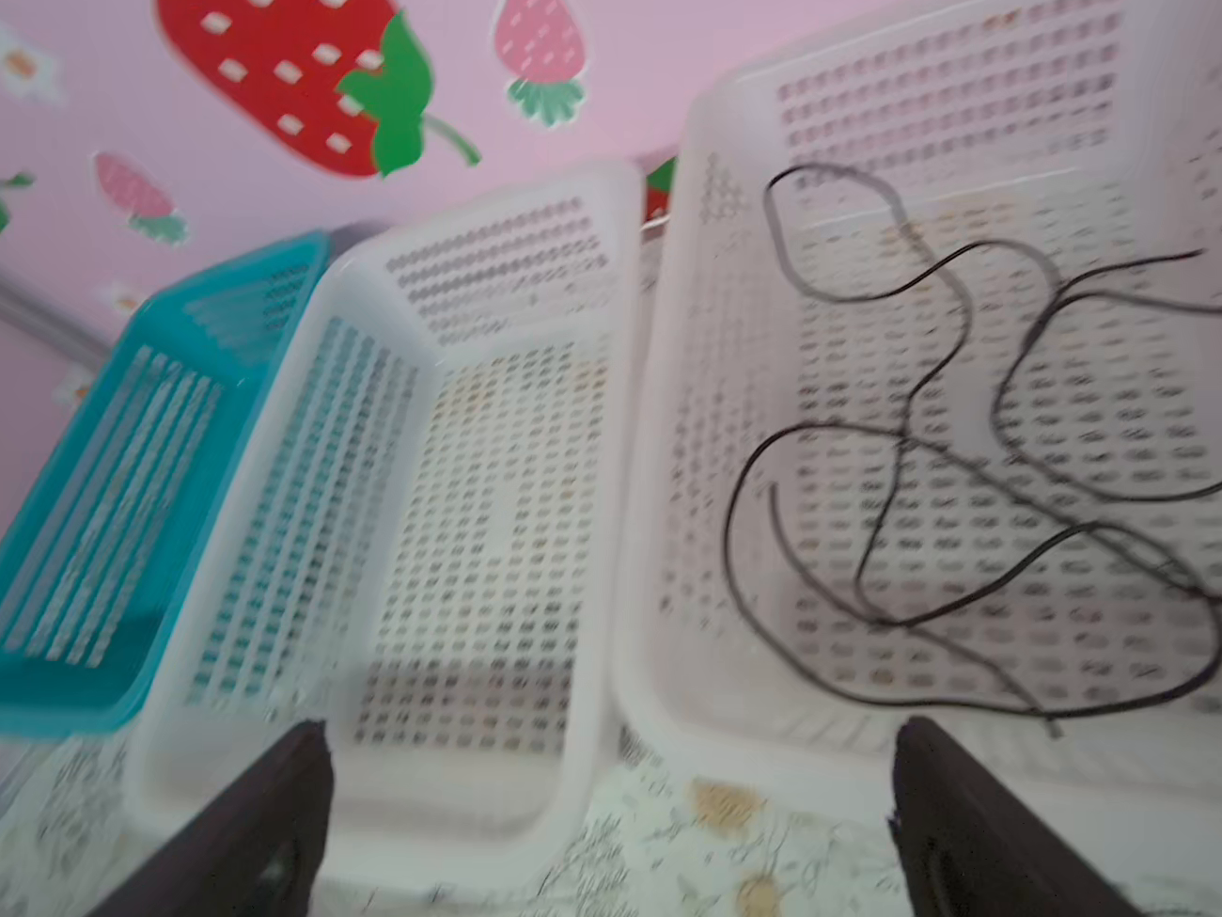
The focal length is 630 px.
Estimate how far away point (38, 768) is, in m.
0.507
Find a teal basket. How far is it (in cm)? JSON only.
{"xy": [50, 657], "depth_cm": 48.9}
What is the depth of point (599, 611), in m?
0.240
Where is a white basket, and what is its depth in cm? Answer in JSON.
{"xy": [400, 591], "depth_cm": 42.2}
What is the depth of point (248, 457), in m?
0.396
